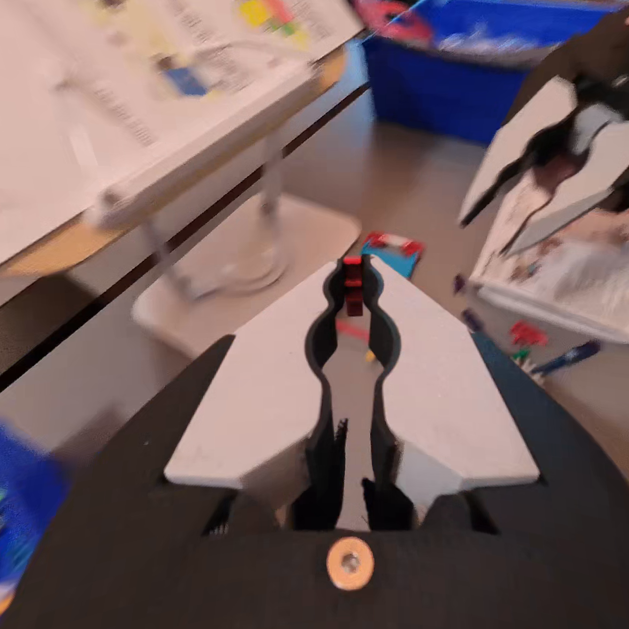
How far away from the viewer does the spot at pixel (x=31, y=234) sit?
a. 2.3 centimeters
b. 10.8 centimeters
c. 23.4 centimeters
d. 4.9 centimeters
c
How far away from the viewer does the spot at pixel (x=184, y=27) sit?
a. 14.0 centimeters
b. 112.6 centimeters
c. 56.2 centimeters
d. 28.1 centimeters
d
How far away from the viewer does the spot at pixel (x=403, y=227) sit?
a. 42.7 centimeters
b. 25.4 centimeters
a
How far away from the viewer does the spot at pixel (x=58, y=478) sit?
a. 15.5 centimeters
b. 32.1 centimeters
b
How far away from the viewer does the spot at pixel (x=266, y=103) sit?
a. 27.9 centimeters
b. 13.0 centimeters
a
